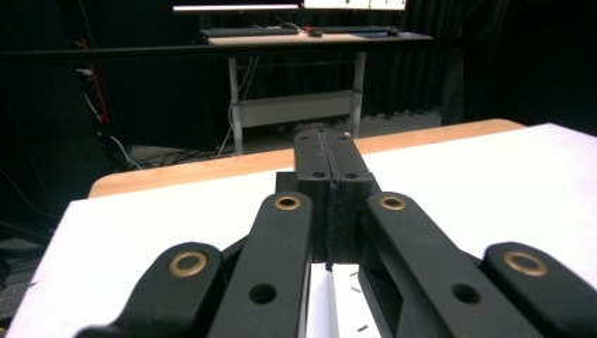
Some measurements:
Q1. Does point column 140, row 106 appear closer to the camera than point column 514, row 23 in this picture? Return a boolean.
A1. false

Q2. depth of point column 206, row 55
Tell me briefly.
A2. The camera is 106 cm from point column 206, row 55.

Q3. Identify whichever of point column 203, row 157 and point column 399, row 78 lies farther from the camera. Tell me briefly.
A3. Point column 399, row 78 sits farther back.

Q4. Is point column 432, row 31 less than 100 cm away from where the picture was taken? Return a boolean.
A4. false

